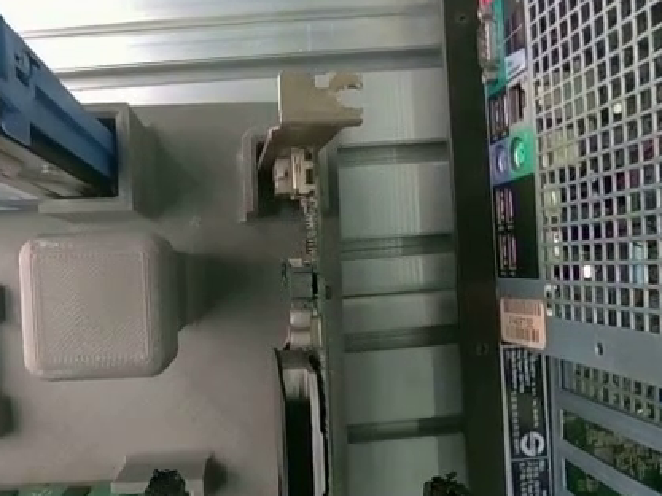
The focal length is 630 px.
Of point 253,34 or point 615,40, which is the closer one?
point 615,40

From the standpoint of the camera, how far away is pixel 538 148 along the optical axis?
0.221 m

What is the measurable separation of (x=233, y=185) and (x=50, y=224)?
0.077 meters

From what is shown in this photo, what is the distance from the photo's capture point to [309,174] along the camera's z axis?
0.614ft

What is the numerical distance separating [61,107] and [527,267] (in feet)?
0.538

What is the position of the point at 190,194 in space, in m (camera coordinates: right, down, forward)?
(-0.059, -0.022, 0.261)

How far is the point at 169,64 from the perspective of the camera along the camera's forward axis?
10.52 inches

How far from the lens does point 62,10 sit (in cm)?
26.3

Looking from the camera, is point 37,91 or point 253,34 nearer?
point 37,91

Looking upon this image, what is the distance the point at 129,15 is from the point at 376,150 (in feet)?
0.391

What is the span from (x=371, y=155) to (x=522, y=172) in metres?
0.067

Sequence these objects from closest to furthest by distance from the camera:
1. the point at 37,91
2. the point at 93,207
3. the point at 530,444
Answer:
the point at 37,91
the point at 93,207
the point at 530,444

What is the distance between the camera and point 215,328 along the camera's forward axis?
10.26 inches

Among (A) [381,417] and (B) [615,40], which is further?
(A) [381,417]

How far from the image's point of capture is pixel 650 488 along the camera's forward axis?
170 mm

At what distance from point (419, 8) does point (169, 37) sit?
10.7 centimetres

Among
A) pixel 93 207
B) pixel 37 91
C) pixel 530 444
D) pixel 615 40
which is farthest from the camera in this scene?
pixel 530 444

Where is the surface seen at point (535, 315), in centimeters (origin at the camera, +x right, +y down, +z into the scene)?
(7.2, 2.4, 22.7)

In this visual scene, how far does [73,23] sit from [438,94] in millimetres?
158

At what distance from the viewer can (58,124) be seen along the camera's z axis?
16.0 cm

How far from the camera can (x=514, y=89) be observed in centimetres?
23.7

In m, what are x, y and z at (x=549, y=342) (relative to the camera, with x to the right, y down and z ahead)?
(0.074, 0.033, 0.218)

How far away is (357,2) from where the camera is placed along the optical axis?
10.89 inches
